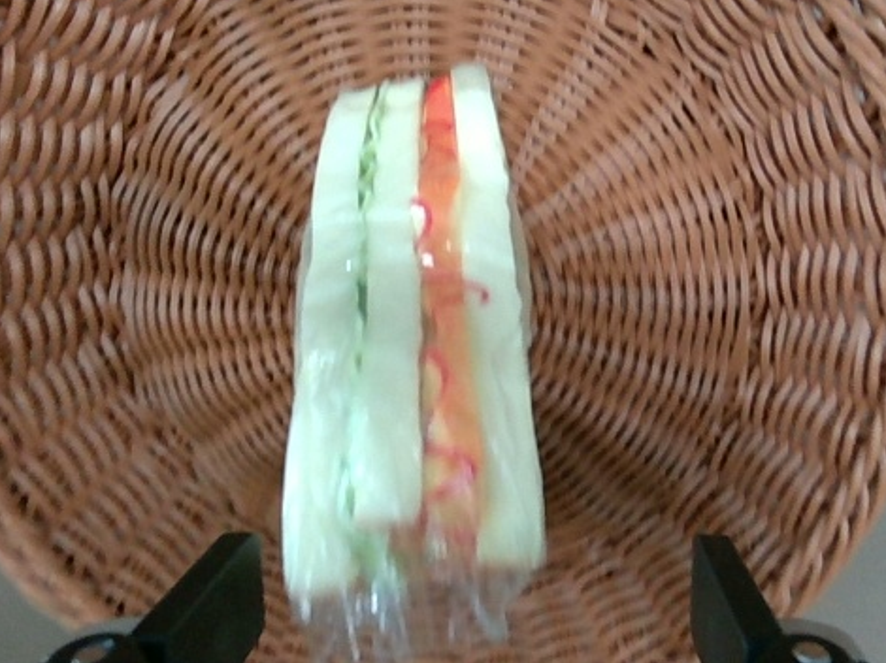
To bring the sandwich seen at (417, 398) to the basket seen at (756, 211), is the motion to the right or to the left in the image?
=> right
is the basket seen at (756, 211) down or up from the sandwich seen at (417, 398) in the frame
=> up
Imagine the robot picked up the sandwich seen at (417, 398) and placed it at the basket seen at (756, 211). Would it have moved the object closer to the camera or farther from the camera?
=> farther
